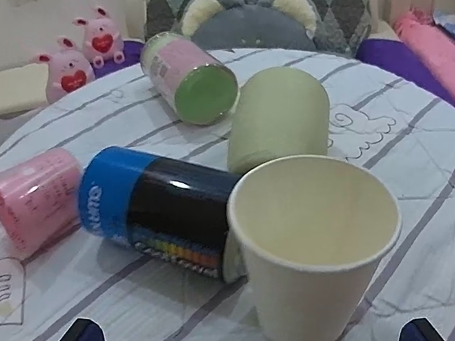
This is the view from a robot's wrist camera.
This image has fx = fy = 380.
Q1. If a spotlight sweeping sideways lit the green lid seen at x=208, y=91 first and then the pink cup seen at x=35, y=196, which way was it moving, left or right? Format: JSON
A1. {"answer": "left"}

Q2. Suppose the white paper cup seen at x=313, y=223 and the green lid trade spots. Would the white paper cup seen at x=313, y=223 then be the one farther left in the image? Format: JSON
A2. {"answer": "yes"}

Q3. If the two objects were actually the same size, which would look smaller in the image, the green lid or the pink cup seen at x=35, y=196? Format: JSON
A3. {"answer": "the green lid"}

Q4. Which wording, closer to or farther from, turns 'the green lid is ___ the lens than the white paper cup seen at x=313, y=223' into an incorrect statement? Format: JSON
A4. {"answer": "closer to"}

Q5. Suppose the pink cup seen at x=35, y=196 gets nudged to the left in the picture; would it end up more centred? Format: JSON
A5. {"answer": "no"}

